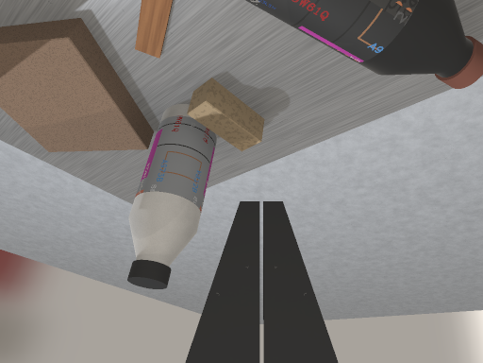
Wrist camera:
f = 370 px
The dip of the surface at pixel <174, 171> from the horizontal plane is 90 deg.
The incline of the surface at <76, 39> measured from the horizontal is 89 deg.
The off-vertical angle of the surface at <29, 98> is 90 deg.
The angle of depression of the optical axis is 31 deg.
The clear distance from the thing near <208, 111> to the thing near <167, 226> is 1.0 centimetres.
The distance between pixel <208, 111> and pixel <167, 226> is 9.9 centimetres.
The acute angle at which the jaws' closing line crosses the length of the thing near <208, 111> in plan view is 46 deg.
